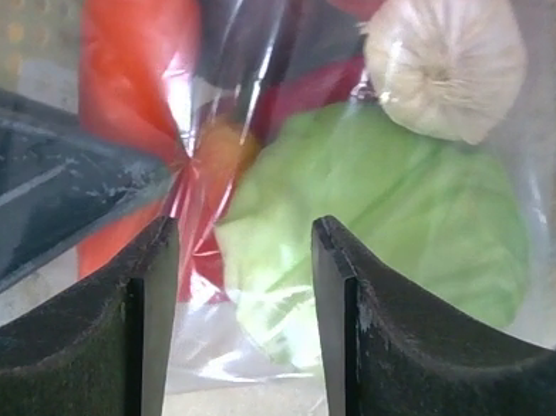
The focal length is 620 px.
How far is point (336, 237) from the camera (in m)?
0.12
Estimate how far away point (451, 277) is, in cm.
17.1
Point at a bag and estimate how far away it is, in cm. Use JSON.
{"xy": [232, 33], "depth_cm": 21.0}
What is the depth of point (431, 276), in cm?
17.1
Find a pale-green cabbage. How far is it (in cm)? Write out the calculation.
Position in the image: (417, 189)
Edges: (225, 260), (512, 193)
Span in the image = √((512 - 225)² + (260 - 193)²) = 295 px
Actual span ≈ 8.9 cm
Depth = focal length · actual span / span in the image = 620 · 8.9 / 295 = 18.7 cm
